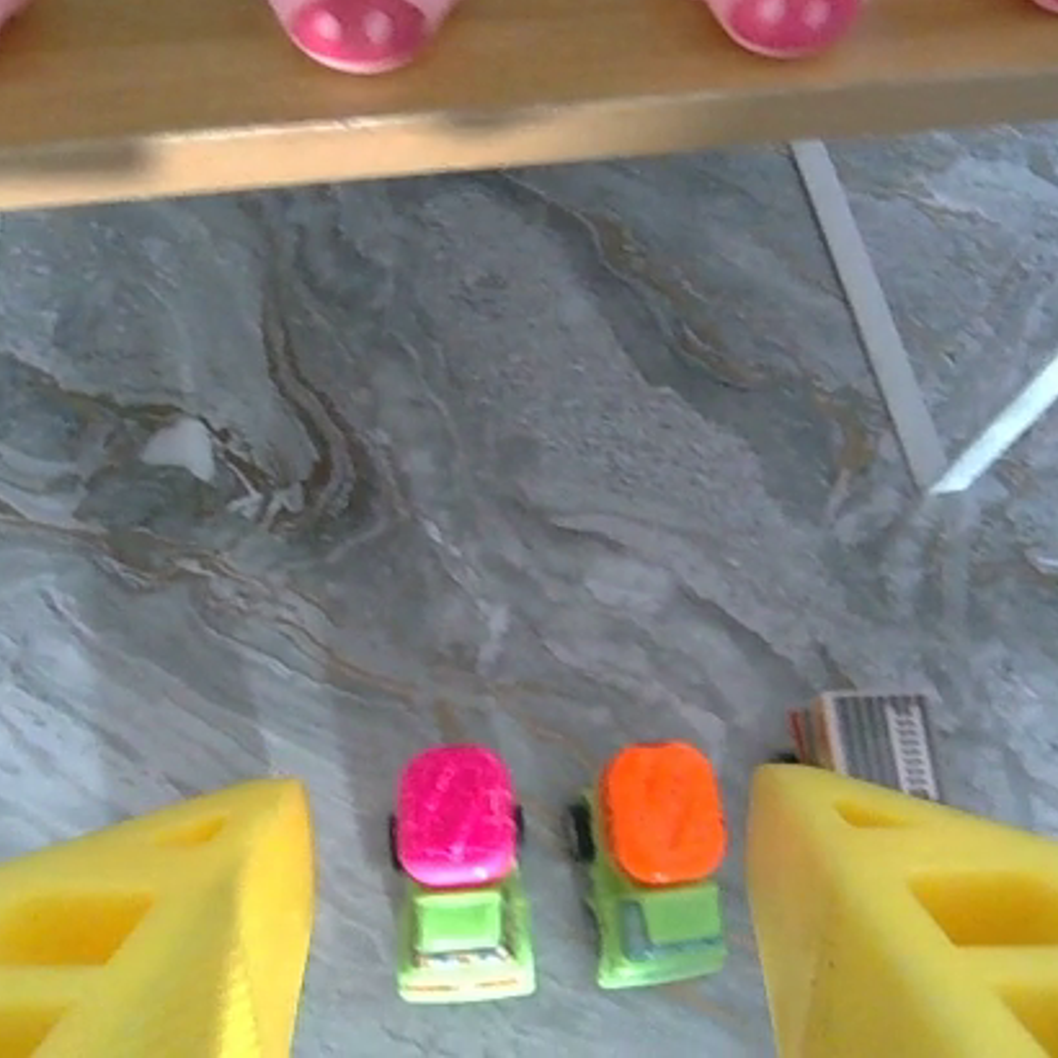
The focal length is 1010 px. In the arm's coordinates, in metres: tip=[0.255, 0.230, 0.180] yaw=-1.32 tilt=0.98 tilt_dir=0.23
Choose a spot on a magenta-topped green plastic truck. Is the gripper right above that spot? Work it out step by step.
Magenta-topped green plastic truck: pixel (458, 873)
Going straight down, the gripper lands at: (511, 940)
Gap right in the picture ~ -0.011 m
Gap up in the picture ~ 0.012 m
Picture right, in the arm's axes = (cos(yaw), sin(yaw)) = (cos(-1.32), sin(-1.32)) = (0.248, -0.969)
Picture up, in the arm's axes = (-sin(yaw), cos(yaw)) = (0.969, 0.248)
Move = gap right * picture right + gap up * picture up = -0.011 * (0.248, -0.969) + 0.012 * (0.969, 0.248) = (0.009, 0.014) m
Target = tip + move = (0.255, 0.230) + (0.009, 0.014) = (0.264, 0.244) m
Length of the move = sqrt(0.009**2 + 0.014**2) = 0.017 m
Lined up (within 0.02 m)? 0.017 < 0.02, so yes
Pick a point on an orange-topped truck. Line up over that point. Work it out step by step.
Orange-topped truck: pixel (659, 865)
Going straight down, the gripper lands at: (511, 940)
Gap right in the picture ~ 0.031 m
Gap up in the picture ~ 0.014 m
Picture right, in the arm's axes = (cos(yaw), sin(yaw)) = (cos(-1.32), sin(-1.32)) = (0.248, -0.969)
Picture up, in the arm's axes = (-sin(yaw), cos(yaw)) = (0.969, 0.248)
Move = gap right * picture right + gap up * picture up = 0.031 * (0.248, -0.969) + 0.014 * (0.969, 0.248) = (0.021, -0.027) m
Target = tip + move = (0.255, 0.230) + (0.021, -0.027) = (0.276, 0.203) m
Length of the move = sqrt(0.021**2 + (-0.027)**2) = 0.034 m
Lined up before the move (within 0.02 m)? 0.034 >= 0.02, so no
